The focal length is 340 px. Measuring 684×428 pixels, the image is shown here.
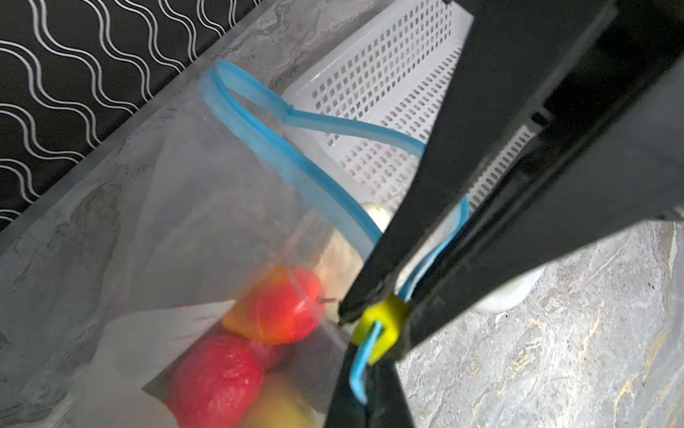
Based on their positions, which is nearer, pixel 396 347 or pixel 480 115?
pixel 480 115

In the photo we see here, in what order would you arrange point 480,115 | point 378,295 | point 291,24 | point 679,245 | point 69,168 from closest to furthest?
point 480,115
point 378,295
point 679,245
point 69,168
point 291,24

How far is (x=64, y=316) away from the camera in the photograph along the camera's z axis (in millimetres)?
366

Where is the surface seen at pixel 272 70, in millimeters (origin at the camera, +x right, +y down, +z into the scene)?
(-94, -187, 463)

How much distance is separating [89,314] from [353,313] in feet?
1.238

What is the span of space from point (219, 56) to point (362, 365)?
489mm

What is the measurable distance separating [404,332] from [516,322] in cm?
32.2

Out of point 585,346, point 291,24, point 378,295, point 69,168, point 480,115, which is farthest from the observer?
point 291,24

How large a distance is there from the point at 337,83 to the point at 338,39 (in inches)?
6.75

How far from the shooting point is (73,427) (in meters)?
0.333

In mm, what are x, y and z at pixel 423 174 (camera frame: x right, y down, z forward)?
(16, -8, 66)

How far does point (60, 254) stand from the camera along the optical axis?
1.267 ft

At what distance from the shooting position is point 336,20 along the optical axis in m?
0.493

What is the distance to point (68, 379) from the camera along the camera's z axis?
1.140 ft

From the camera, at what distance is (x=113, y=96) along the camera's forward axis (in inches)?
17.25

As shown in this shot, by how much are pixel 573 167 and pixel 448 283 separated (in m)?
0.031

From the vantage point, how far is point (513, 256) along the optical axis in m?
0.063

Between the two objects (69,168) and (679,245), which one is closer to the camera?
(679,245)

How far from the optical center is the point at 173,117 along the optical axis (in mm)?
440

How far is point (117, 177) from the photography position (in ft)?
1.357

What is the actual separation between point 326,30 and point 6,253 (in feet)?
1.447

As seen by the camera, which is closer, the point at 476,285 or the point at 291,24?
the point at 476,285

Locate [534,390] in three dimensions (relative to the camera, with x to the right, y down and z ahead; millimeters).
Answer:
(181, 150, 325)
